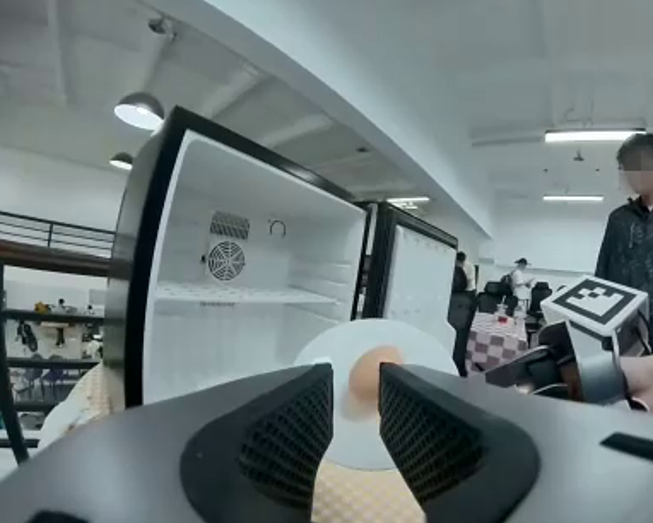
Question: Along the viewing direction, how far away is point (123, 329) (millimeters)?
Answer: Close to 247 millimeters.

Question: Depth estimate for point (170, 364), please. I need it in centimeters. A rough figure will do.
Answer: I'd estimate 46 centimeters.

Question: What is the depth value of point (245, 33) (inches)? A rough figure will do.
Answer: About 40 inches.

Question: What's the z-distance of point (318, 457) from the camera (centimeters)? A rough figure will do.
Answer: Roughly 10 centimeters from the viewpoint.

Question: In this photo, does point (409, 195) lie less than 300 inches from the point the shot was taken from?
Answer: Yes

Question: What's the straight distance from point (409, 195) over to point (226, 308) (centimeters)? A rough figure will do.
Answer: Best guess: 488 centimeters.

